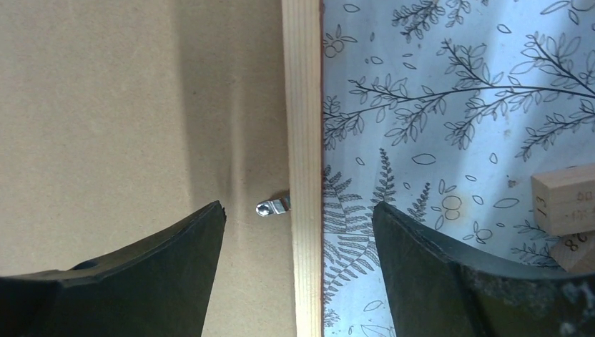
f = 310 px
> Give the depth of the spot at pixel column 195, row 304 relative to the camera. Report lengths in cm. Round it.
11 cm
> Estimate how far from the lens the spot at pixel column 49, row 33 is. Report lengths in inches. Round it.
6 in
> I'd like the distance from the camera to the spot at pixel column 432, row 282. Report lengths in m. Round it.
0.08 m
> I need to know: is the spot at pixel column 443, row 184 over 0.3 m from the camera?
nope
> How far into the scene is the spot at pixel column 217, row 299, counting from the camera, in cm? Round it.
19 cm
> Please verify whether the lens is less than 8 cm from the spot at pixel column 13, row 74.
nope
